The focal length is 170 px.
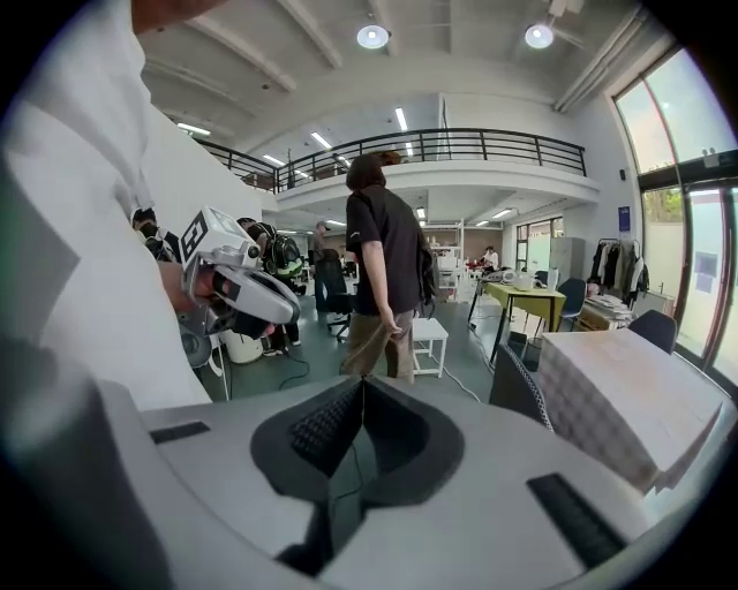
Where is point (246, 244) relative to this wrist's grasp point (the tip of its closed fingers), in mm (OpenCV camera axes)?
(-156, -117, 95)

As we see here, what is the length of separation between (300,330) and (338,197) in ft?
9.49

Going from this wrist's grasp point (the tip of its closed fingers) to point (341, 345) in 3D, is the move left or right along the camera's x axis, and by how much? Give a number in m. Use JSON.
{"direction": "left", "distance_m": 0.317}

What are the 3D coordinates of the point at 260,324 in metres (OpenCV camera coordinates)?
(-0.143, 0.042, 0.208)

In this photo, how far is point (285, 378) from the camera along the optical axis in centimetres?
146.0

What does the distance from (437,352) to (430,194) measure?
3611 mm

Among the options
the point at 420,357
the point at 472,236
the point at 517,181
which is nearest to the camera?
the point at 420,357

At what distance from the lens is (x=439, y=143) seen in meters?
2.93

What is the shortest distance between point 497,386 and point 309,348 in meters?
1.95

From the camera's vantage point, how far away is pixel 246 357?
1.62 metres

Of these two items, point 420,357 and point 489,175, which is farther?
point 489,175

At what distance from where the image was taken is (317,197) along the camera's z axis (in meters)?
3.68

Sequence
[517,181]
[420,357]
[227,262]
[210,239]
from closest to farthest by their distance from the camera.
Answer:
[210,239]
[227,262]
[420,357]
[517,181]

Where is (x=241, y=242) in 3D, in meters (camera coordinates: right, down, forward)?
(-0.171, -0.067, 0.201)

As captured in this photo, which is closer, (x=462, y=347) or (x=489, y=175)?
(x=462, y=347)

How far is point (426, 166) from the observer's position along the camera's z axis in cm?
269.8

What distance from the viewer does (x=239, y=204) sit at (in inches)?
72.94

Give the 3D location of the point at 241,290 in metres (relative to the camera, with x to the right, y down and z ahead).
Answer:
(-0.129, -0.001, 0.155)

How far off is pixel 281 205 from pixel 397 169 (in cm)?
304.1

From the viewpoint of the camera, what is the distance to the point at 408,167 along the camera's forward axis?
2.81 metres

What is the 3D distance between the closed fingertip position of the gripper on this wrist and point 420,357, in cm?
181.7

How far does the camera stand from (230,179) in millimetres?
1639

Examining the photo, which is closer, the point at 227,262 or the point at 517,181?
the point at 227,262

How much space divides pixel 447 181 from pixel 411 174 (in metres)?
0.70

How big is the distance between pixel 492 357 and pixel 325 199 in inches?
163.30

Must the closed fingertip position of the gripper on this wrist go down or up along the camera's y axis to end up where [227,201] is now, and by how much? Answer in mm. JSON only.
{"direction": "up", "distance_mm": 1180}

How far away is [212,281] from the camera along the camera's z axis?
0.549 feet
